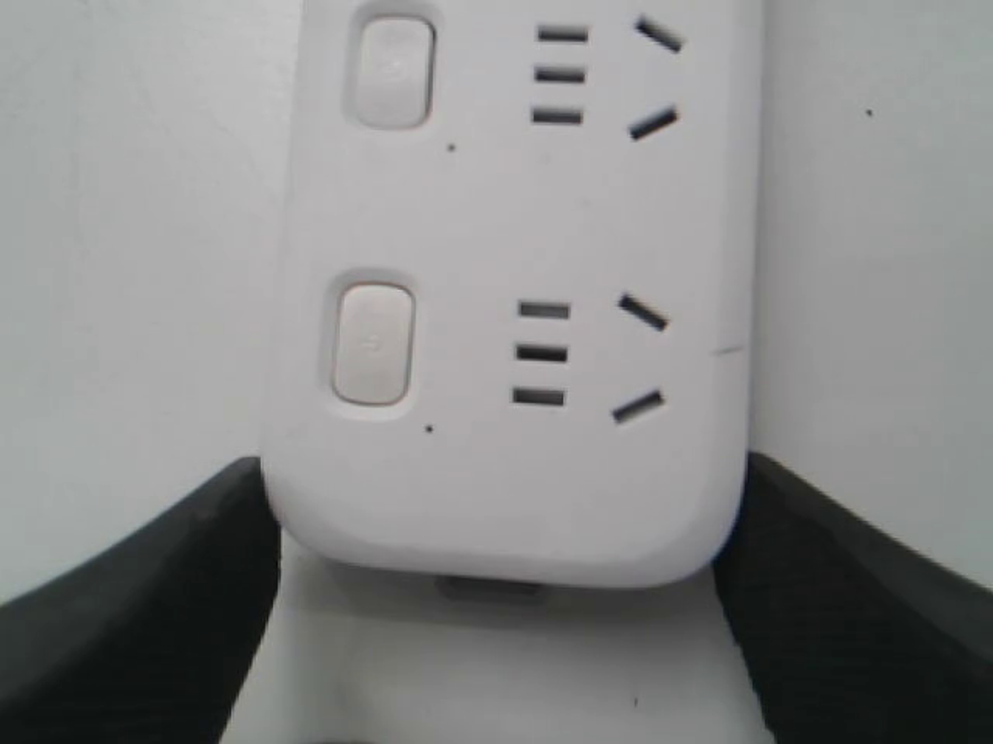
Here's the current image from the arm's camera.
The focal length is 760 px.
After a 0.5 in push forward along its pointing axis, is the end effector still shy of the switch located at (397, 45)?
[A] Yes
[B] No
[A]
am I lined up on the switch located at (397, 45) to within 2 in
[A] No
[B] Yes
[A]
